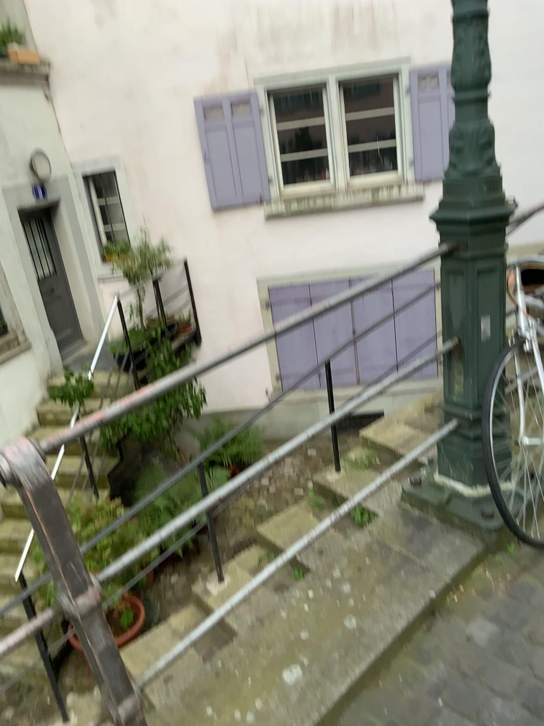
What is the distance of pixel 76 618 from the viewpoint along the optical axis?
1.20m

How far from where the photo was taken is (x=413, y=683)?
1624 mm

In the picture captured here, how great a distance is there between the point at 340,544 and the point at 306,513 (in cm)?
193

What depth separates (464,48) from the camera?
1.68 m

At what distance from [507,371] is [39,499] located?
156 centimetres

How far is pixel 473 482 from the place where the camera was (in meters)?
2.09

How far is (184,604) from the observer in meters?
3.78

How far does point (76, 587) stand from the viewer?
45.3 inches

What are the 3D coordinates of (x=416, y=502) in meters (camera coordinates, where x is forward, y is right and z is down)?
(2.14, 0.51, 0.50)

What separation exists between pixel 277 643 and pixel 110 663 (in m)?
0.64

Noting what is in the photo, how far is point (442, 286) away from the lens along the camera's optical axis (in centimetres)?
192

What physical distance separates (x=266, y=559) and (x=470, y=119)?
2913mm

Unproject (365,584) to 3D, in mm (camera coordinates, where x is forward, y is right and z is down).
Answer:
(1909, 294, 709)

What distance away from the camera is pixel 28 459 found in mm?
1062

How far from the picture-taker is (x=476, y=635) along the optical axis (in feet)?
5.67

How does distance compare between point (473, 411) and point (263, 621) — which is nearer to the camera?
point (263, 621)

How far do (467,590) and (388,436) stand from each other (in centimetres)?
263

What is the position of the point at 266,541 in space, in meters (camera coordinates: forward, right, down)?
(3.92, -0.04, 1.18)

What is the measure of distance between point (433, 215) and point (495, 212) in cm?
18
